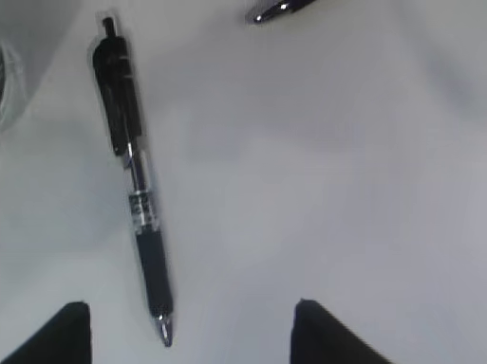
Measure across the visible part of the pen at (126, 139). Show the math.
Real size ~ 14.8 cm
Edge pixels: (103, 21), (168, 346)
Apparent size = sqrt((168 - 103)**2 + (346 - 21)**2) = 331 px
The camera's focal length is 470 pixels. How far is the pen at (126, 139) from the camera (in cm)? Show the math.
Distance = focal length * real size / apparent size = 470 * 14.8 / 331 = 21.0 cm
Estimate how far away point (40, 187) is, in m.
0.211
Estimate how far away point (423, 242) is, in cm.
22.6
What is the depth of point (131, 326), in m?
0.220
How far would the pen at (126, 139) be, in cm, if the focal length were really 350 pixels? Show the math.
Distance = focal length * real size / apparent size = 350 * 14.8 / 331 = 15.6 cm
